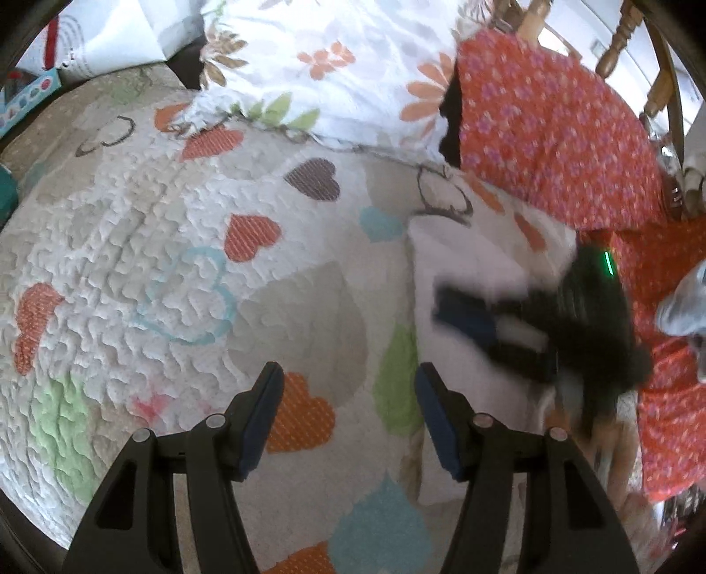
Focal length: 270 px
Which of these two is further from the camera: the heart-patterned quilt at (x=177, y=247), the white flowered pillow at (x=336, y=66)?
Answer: The white flowered pillow
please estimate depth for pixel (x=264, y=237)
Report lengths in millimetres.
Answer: 250 mm
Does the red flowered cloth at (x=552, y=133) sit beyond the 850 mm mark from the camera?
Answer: No
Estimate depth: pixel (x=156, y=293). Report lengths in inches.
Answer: 7.3 in
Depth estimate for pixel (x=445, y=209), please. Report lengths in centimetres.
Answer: 34.9 cm
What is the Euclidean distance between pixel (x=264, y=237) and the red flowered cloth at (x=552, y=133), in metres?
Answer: 0.558 m
